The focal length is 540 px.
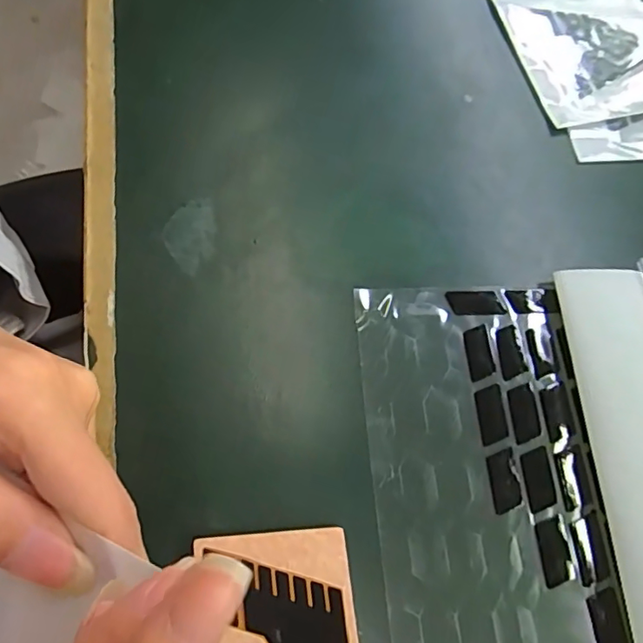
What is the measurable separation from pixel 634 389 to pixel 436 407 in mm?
78

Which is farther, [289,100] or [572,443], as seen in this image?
[289,100]

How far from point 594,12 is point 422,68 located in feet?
0.855

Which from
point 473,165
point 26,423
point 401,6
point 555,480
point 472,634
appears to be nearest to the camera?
point 26,423

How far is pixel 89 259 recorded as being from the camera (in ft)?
0.729

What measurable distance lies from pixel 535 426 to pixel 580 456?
1.9 centimetres

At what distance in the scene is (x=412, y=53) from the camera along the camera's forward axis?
0.547 m

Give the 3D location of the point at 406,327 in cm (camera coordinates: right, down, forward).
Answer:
(3.4, 0.2, 23.7)

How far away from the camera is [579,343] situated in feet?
0.804

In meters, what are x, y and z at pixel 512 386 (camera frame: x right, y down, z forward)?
(0.076, 0.026, 0.237)

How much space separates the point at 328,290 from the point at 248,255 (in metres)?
0.107

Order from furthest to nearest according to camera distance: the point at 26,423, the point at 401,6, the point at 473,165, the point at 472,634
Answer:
1. the point at 473,165
2. the point at 401,6
3. the point at 472,634
4. the point at 26,423

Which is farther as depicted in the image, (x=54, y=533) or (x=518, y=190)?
(x=518, y=190)

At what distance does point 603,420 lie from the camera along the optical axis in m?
0.235

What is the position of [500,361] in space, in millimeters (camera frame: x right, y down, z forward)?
(72, 16, 240)

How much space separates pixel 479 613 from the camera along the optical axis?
0.205 metres

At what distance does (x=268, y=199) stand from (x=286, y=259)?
76 mm

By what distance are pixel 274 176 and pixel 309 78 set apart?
0.376ft

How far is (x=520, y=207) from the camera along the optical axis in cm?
57.4

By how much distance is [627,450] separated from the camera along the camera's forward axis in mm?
230

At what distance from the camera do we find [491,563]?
21.1cm

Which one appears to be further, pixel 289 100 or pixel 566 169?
pixel 289 100

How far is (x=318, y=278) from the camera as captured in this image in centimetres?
65.5
